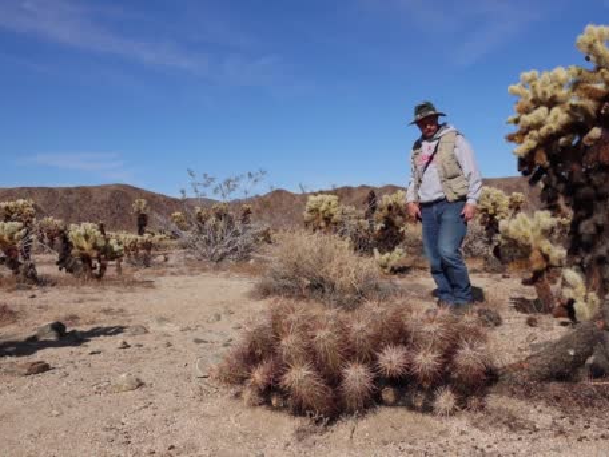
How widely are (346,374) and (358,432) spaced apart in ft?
0.98

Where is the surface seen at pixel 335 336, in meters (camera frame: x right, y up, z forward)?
(0.15, -0.52, 2.79)

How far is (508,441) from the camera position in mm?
2636

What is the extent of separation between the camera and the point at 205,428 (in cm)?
301

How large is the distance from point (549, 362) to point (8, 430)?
2.89m

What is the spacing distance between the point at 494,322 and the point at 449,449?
2.77 meters

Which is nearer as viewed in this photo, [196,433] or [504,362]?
[196,433]

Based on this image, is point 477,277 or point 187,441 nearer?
point 187,441

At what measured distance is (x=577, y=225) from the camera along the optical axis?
5541mm

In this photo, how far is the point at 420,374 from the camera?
277 cm

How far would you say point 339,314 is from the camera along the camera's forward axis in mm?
3074

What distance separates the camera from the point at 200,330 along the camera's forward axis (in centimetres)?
574

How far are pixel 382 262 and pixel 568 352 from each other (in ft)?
22.9

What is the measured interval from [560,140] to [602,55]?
85 cm

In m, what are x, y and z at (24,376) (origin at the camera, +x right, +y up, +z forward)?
(-1.95, -1.03, 4.14)

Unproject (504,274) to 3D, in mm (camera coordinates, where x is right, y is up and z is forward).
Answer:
(3316, -766, 9391)

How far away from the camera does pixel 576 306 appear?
15.9 ft

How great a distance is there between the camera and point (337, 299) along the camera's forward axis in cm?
666

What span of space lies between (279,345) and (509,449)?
1.20 metres

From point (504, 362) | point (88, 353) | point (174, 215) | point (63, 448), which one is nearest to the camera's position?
point (63, 448)

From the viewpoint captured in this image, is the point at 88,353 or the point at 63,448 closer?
the point at 63,448

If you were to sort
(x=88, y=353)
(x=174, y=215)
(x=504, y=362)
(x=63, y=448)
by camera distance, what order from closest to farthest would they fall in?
(x=63, y=448) → (x=504, y=362) → (x=88, y=353) → (x=174, y=215)

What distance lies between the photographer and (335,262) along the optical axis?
7.18 m
